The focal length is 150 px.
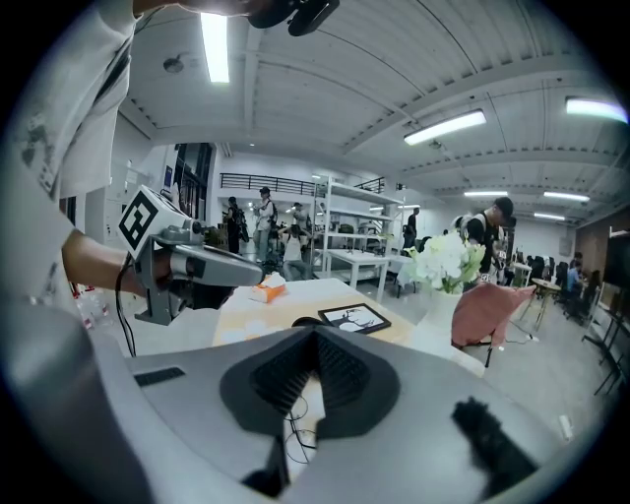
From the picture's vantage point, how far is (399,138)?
219.0cm

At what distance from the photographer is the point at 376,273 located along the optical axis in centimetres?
299.3

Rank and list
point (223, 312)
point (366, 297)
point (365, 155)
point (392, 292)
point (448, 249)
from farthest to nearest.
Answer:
point (365, 155) > point (392, 292) > point (366, 297) > point (223, 312) > point (448, 249)

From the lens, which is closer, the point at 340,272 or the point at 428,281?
the point at 428,281

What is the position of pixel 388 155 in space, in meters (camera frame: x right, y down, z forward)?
(1.613, -2.281, 2.891)

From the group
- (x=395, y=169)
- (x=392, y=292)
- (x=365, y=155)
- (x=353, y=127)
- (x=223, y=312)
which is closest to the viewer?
(x=223, y=312)

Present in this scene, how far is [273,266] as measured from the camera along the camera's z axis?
2.789m

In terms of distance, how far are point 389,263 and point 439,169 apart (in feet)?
8.712

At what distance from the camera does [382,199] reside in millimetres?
2994

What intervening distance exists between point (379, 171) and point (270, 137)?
269.5 centimetres

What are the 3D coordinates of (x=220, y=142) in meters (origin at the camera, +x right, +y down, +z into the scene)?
(-1.817, -2.033, 2.036)

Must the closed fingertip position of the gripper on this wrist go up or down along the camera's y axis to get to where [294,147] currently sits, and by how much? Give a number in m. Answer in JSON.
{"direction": "up", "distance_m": 2.159}

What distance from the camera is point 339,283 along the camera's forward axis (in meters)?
0.817

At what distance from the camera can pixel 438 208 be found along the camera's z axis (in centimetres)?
431.5

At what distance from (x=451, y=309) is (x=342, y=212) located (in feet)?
8.149

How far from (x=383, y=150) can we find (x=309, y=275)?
3.132 m

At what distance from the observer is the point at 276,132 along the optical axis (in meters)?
2.274

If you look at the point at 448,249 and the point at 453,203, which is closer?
the point at 448,249

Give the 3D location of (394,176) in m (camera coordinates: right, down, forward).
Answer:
(2.060, -2.090, 3.537)

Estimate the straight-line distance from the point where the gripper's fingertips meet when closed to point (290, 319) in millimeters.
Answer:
407

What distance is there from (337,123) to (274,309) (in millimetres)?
2921

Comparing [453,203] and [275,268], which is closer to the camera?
[275,268]

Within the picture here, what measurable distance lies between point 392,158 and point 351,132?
140.9 cm

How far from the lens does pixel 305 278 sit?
2.772 metres

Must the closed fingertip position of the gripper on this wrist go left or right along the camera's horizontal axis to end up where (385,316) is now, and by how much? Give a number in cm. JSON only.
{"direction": "right", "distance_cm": 25.0}

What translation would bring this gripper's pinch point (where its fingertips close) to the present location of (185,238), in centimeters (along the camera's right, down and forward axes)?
(-17.1, -7.2, 5.1)

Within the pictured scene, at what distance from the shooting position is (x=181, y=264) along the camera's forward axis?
12.5 centimetres
